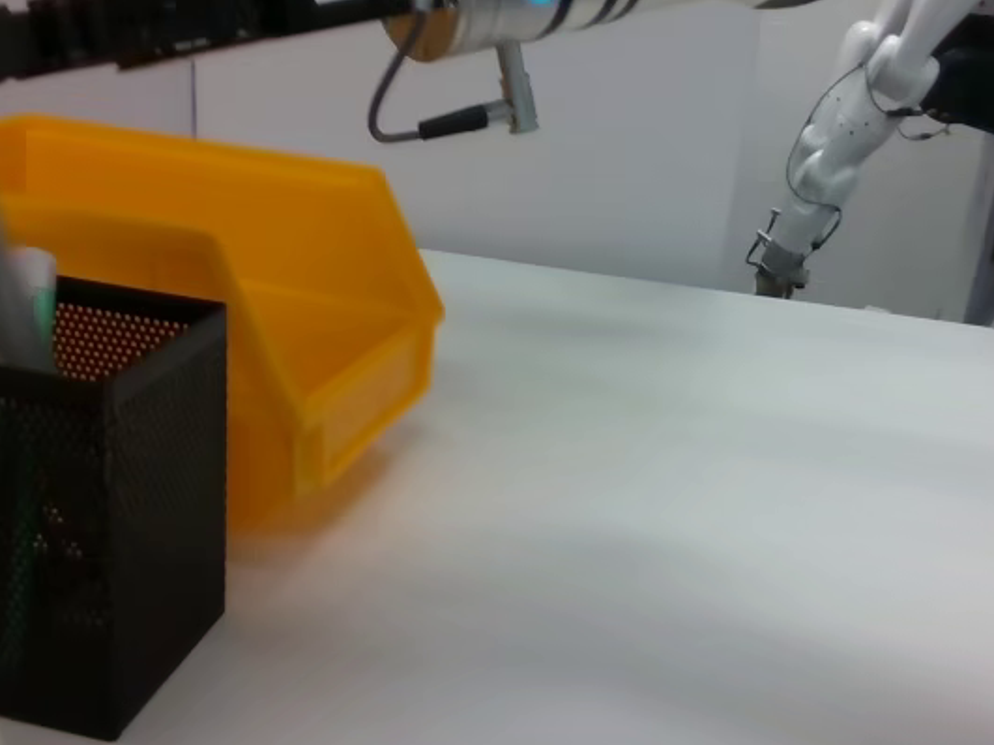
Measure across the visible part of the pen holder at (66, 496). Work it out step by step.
Physical size ≈ 13.5 cm
Edge pixels: (67, 277), (67, 730)
Size in the image = 730 − 277 = 453 px
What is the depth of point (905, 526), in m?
0.483
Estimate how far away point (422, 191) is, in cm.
84.8
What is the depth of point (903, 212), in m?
2.299
